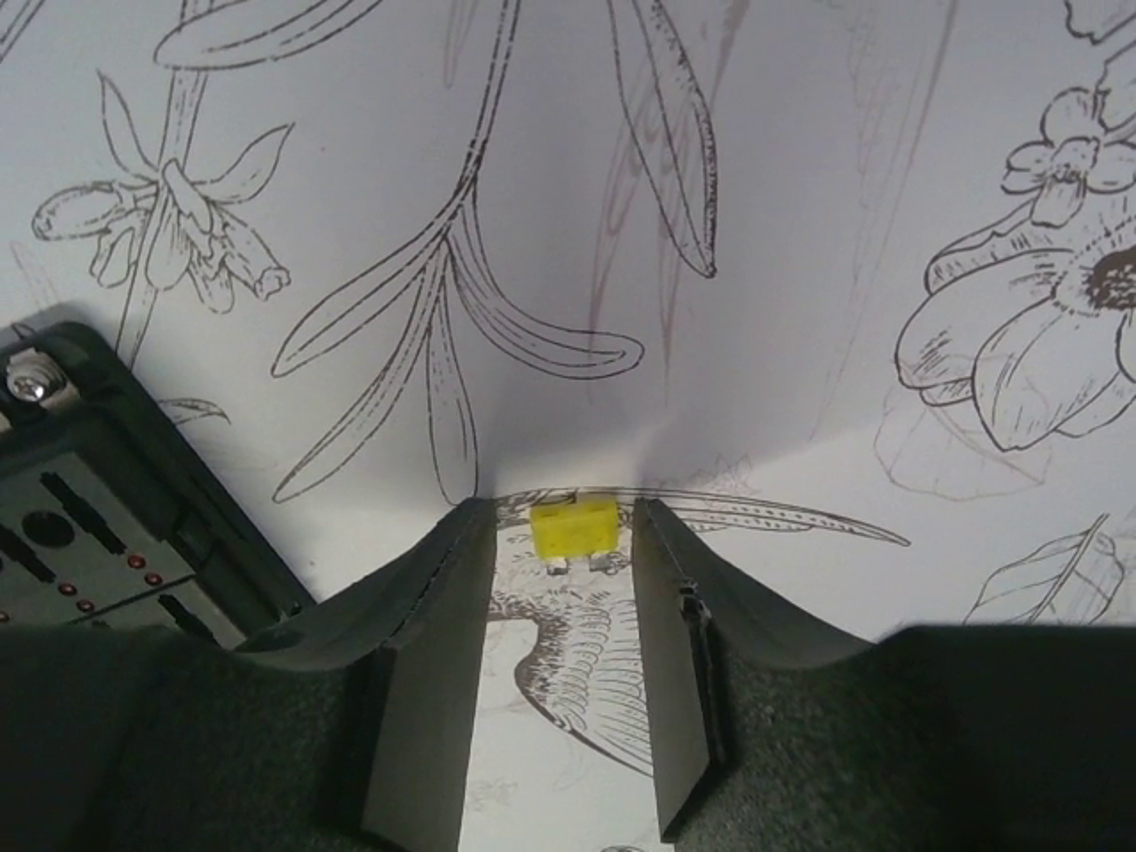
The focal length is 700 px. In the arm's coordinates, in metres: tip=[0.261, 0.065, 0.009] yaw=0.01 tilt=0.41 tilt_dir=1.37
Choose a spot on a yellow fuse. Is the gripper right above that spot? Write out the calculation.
Yellow fuse: at (581, 528)
Going straight down, the gripper lands at: (546, 505)
Error right in the image ≈ 0.007 m
Error up in the image ≈ -0.005 m
Image right, in the arm's axes = (cos(yaw), sin(yaw)) = (cos(0.01), sin(0.01)) = (1.000, 0.010)
Image up, in the arm's axes = (-sin(yaw), cos(yaw)) = (-0.010, 1.000)
Move = error right × image right + error up × image up = 0.007 × (1.000, 0.010) + (-0.005) × (-0.010, 1.000) = (0.007, -0.005) m
Target = tip + move = (0.261, 0.065) + (0.007, -0.005) = (0.268, 0.060) m
Distance to move = √(0.007² + (-0.005)²) = 0.009 m
Lined up (within 0.02 m)? 0.009 < 0.02, so yes
